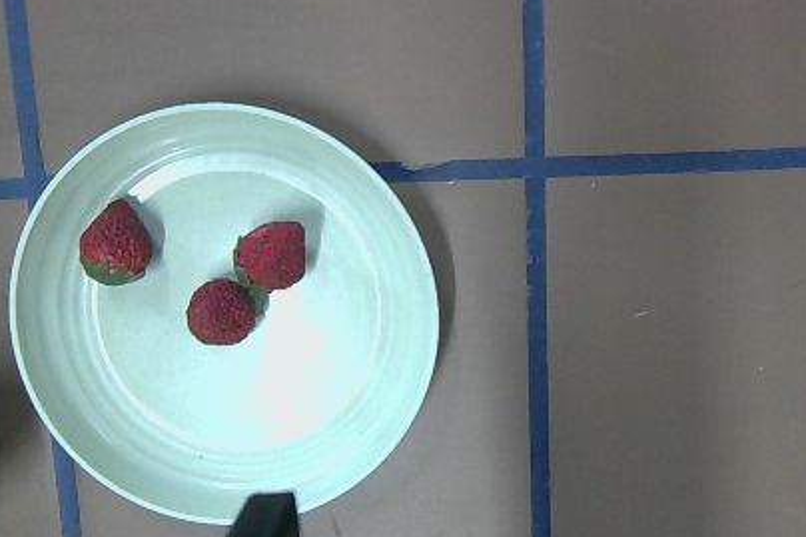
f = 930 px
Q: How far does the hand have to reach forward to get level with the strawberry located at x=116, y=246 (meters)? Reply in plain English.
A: The fingertips would come level with the strawberry located at x=116, y=246 after a forward move of 0.265 meters.
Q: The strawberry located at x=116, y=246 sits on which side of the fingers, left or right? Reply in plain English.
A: With the gripper as reference, the strawberry located at x=116, y=246 sits to the left.
